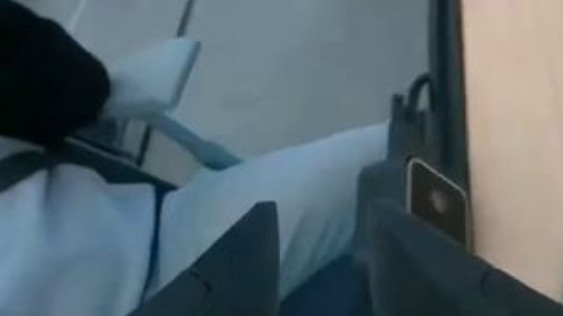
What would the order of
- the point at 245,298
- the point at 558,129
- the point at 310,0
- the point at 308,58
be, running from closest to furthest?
the point at 245,298 → the point at 558,129 → the point at 308,58 → the point at 310,0

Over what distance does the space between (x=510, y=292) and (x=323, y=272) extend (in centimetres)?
61.7

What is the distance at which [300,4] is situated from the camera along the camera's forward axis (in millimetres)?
1816

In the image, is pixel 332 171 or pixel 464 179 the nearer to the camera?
pixel 464 179

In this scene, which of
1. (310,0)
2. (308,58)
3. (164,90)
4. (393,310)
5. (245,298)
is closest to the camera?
(245,298)

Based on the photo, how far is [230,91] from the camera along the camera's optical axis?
187.4 centimetres

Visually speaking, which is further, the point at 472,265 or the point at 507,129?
the point at 507,129

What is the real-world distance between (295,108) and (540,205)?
4.504 ft

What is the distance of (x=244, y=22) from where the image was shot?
79.91 inches

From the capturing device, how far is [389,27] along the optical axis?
145.8 centimetres

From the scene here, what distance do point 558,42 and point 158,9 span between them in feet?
8.30

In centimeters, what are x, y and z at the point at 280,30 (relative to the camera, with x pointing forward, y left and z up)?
(182.5, 0.4, 43.9)

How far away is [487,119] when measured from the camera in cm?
25.7

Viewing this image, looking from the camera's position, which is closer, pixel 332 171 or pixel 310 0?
pixel 332 171

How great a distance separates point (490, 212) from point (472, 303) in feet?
0.60

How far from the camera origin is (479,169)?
0.818ft

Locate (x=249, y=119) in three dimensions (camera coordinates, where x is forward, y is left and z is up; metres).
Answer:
(1.724, 0.105, 0.124)

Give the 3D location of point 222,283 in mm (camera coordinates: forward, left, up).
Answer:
(70, 8, -16)

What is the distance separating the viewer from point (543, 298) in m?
0.07

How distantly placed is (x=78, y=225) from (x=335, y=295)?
1.005ft

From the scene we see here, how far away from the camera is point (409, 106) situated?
257 mm

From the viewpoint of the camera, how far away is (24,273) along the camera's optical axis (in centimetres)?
50.9

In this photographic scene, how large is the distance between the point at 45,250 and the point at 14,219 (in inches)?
1.74
